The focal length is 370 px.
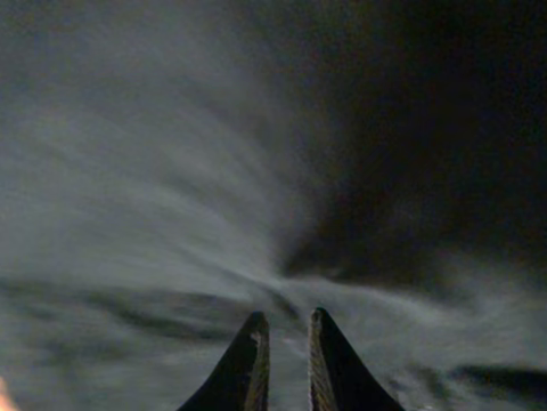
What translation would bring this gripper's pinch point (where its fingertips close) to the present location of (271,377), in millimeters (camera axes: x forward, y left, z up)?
(53, 4, -34)

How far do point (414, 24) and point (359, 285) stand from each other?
0.075 meters

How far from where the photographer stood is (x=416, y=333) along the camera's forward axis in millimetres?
117

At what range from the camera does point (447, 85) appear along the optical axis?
87 millimetres

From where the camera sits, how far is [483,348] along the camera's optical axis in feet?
0.364

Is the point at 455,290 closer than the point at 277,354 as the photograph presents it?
Yes

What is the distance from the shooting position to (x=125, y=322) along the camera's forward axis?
0.543ft

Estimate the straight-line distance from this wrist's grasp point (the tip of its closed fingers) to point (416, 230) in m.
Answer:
0.047

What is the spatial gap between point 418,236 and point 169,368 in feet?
0.415

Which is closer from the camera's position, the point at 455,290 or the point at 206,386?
the point at 206,386

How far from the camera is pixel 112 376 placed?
0.186 meters

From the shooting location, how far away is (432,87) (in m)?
0.089

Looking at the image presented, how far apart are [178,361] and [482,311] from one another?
12.4cm

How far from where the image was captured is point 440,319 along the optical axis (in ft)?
0.368

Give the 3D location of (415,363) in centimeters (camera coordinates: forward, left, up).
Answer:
(12.2, -4.8, -5.3)

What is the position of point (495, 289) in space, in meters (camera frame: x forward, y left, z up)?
(0.102, -0.063, -0.024)

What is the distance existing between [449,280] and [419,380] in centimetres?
4.2

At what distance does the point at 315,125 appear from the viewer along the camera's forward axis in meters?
0.103

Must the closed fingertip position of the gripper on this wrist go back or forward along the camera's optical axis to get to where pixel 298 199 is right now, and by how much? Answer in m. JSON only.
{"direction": "forward", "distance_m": 0.018}

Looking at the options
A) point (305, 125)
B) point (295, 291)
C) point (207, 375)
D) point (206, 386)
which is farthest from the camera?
point (207, 375)

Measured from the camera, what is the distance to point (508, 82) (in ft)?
0.272

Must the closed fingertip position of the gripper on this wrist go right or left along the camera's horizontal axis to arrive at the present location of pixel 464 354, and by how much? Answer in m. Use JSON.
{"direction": "right", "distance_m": 0.057}

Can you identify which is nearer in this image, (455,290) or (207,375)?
(455,290)

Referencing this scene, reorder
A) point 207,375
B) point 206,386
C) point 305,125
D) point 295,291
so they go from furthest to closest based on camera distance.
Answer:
point 207,375, point 295,291, point 305,125, point 206,386

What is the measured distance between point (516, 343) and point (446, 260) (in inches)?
1.32

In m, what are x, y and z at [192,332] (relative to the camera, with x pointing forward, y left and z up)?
(0.153, 0.033, -0.052)

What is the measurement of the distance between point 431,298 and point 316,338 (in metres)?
0.050
